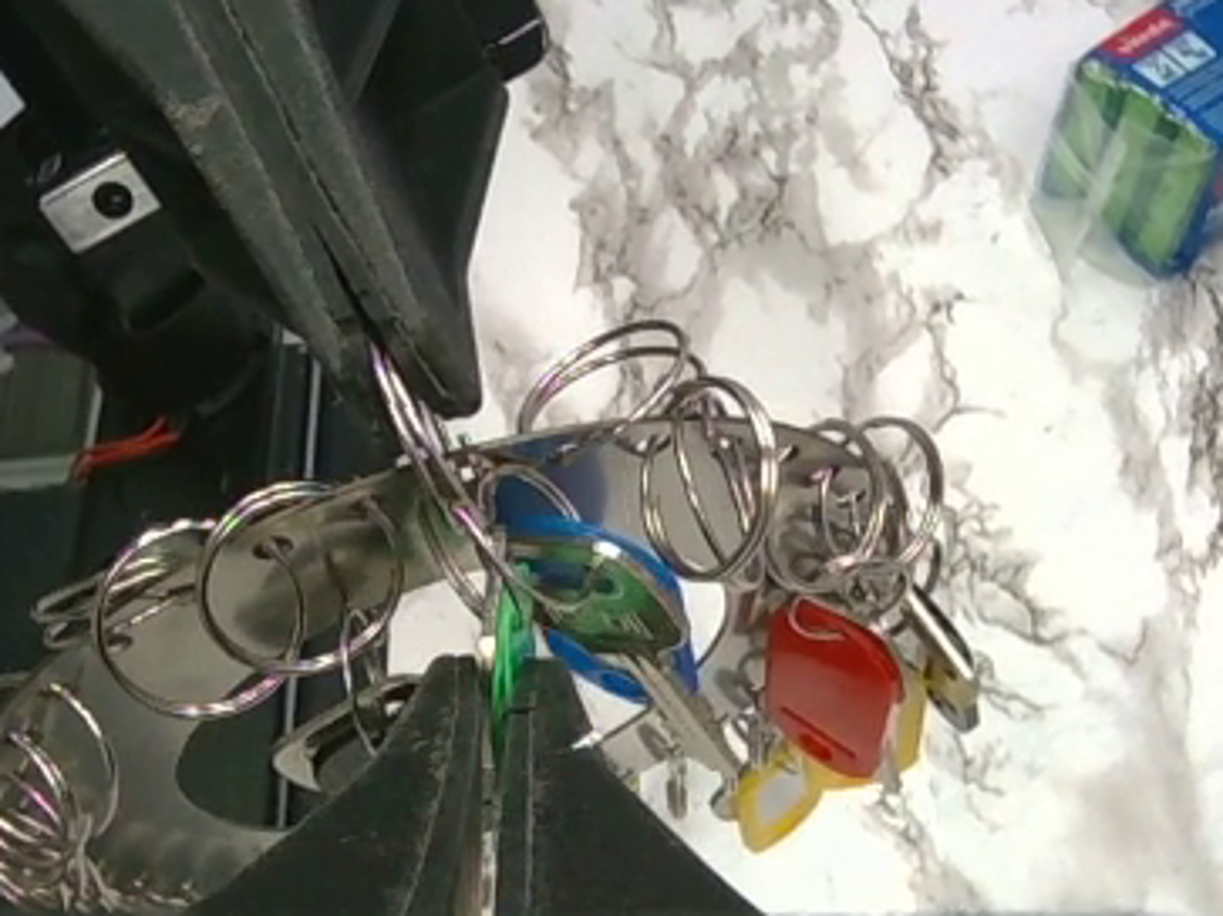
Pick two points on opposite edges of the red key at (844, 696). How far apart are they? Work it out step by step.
True size ≈ 2.1 cm
Opposite edges: (765, 656), (891, 720)
Size in the image = √((891 - 765)² + (720 - 656)²) = 141 px
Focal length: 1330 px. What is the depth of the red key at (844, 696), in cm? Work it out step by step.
Depth = focal length · true size / size in the image = 1330 · 2.1 / 141 = 19.8 cm
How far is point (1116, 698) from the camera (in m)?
0.43
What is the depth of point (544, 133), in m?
0.58
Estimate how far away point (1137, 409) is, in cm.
47.9
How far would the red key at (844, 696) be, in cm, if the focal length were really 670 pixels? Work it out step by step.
Depth = focal length · true size / size in the image = 670 · 2.1 / 141 = 10.0 cm
